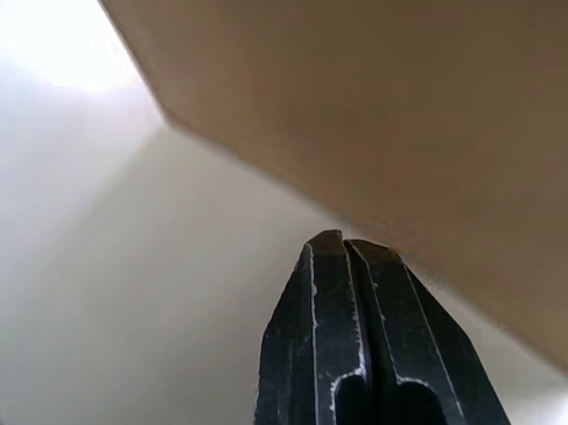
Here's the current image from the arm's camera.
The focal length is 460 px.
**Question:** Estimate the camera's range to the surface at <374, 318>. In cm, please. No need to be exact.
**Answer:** ~7 cm

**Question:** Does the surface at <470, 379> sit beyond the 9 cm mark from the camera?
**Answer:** Nope

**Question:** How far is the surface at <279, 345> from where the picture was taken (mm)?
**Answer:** ~67 mm

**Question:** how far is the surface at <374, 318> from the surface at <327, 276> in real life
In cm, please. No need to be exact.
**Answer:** ~1 cm

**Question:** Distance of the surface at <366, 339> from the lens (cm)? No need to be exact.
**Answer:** ~6 cm

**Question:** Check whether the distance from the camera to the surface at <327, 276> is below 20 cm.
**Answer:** Yep

